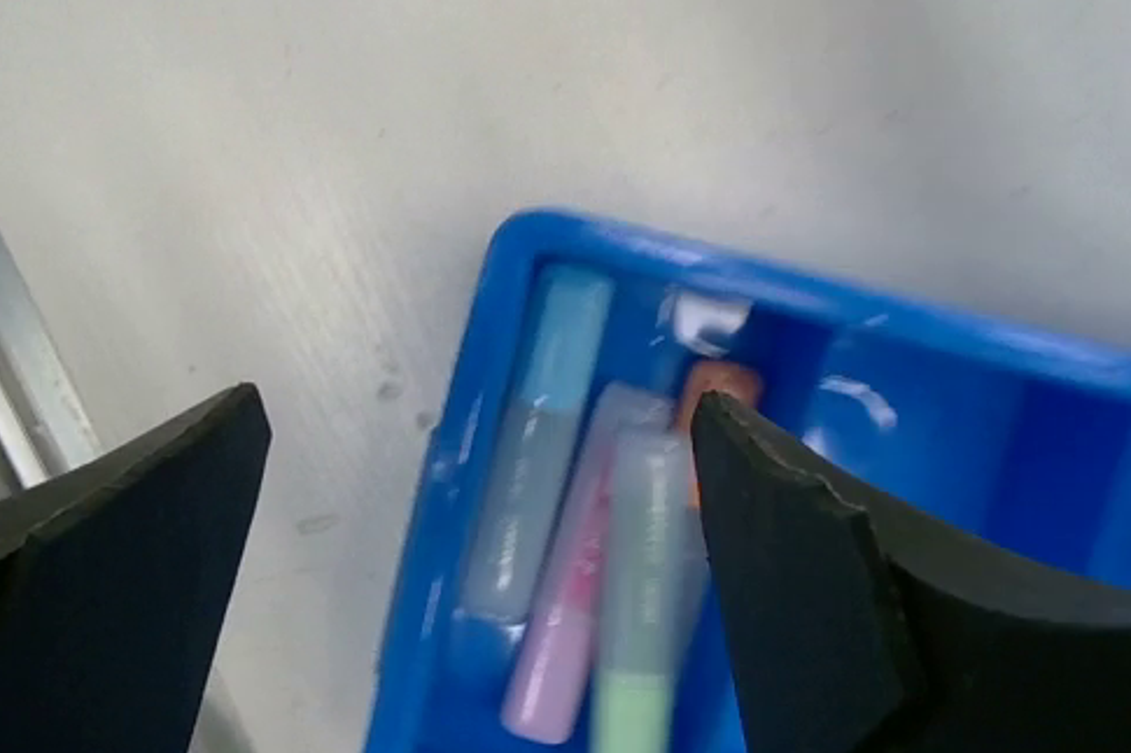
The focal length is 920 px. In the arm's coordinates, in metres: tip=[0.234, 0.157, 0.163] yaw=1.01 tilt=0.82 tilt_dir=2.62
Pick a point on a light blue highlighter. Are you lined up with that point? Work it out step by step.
Light blue highlighter: at (544, 413)
Spot straight below the gripper: (502, 358)
Offset right in the picture ≈ 0.009 m
Offset up in the picture ≈ -0.022 m
Picture right, in the arm's axes = (cos(yaw), sin(yaw)) = (cos(1.01), sin(1.01)) = (0.532, 0.847)
Picture up, in the arm's axes = (-sin(yaw), cos(yaw)) = (-0.847, 0.532)
Move = offset right × picture right + offset up × picture up = 0.009 × (0.532, 0.847) + (-0.022) × (-0.847, 0.532) = (0.023, -0.004) m
New position = tip + move = (0.234, 0.157) + (0.023, -0.004) = (0.257, 0.153) m
Length of the move = √(0.023² + (-0.004)²) = 0.023 m
Lined up (within 0.02 m)? 0.023 ≥ 0.02, so no
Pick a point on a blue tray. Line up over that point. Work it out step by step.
Blue tray: at (1099, 460)
Spot straight below the gripper: (502, 358)
Offset right in the picture ≈ 0.159 m
Offset up in the picture ≈ -0.030 m
Picture right, in the arm's axes = (cos(yaw), sin(yaw)) = (cos(1.01), sin(1.01)) = (0.532, 0.847)
Picture up, in the arm's axes = (-sin(yaw), cos(yaw)) = (-0.847, 0.532)
Move = offset right × picture right + offset up × picture up = 0.159 × (0.532, 0.847) + (-0.030) × (-0.847, 0.532) = (0.110, 0.119) m
New position = tip + move = (0.234, 0.157) + (0.110, 0.119) = (0.344, 0.276) m
Length of the move = √(0.110² + 0.119²) = 0.162 m
Lined up before moving (within 0.02 m)? 0.162 ≥ 0.02, so no
